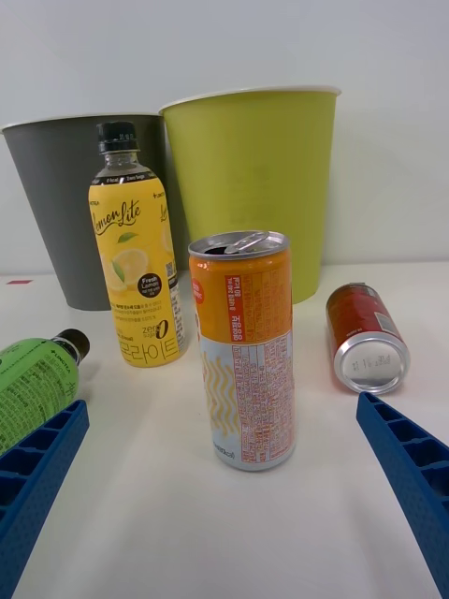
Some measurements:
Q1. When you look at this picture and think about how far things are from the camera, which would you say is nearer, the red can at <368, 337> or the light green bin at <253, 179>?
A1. the red can

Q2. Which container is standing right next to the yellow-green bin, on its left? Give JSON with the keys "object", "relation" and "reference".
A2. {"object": "dark gray bin", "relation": "next to", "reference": "yellow-green bin"}

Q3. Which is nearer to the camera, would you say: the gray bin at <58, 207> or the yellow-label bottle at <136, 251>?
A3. the yellow-label bottle

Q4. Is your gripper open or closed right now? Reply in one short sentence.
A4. My gripper is open.

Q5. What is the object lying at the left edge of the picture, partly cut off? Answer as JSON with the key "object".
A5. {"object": "green bottle with a black cap"}

